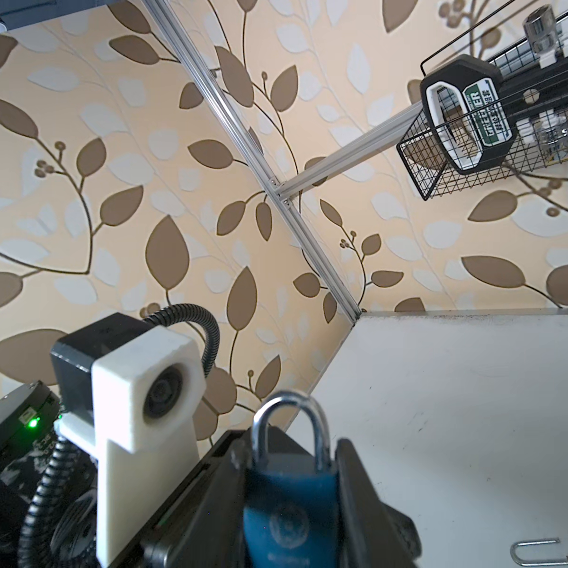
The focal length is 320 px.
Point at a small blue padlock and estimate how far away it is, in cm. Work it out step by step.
Pixel: (292, 482)
Edges: (246, 479), (337, 479)
Apparent span = 337 − 246 = 91 px
True span ≈ 2.2 cm
Distance from the camera = focal length × true span / apparent span = 320 × 2.2 / 91 = 7.7 cm
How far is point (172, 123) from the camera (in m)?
0.755
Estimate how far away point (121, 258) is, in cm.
66.5
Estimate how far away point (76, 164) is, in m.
0.634
